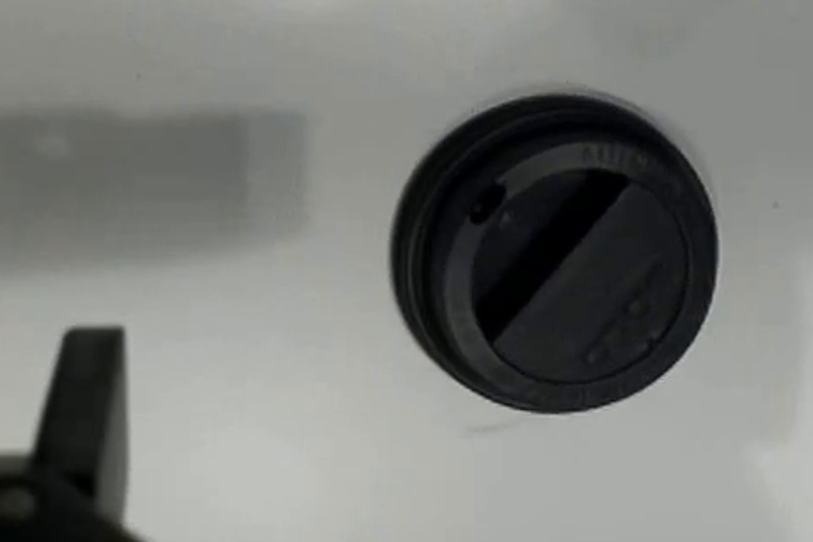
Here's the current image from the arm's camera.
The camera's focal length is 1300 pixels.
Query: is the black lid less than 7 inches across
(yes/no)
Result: yes
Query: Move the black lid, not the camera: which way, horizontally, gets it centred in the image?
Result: left
